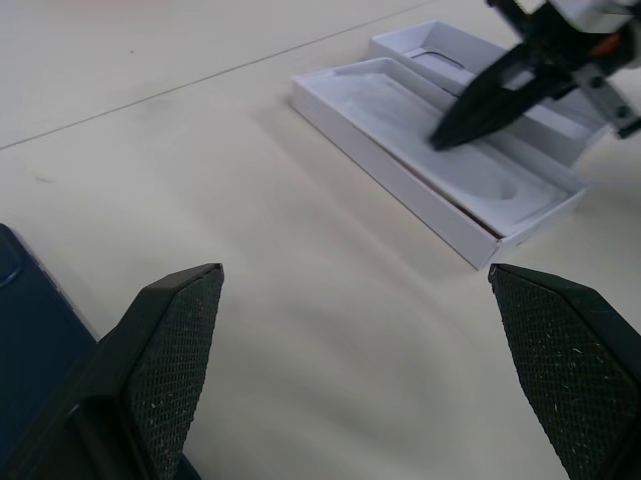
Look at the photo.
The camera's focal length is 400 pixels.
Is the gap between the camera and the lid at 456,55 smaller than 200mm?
No
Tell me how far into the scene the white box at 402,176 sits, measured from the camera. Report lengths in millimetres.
It's 225mm away.
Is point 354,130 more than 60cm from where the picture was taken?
No
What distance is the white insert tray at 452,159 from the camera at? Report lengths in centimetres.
Depth: 24.9cm.
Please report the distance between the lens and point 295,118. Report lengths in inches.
I'd say 10.9in.
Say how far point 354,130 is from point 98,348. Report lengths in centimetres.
approx 20.8cm
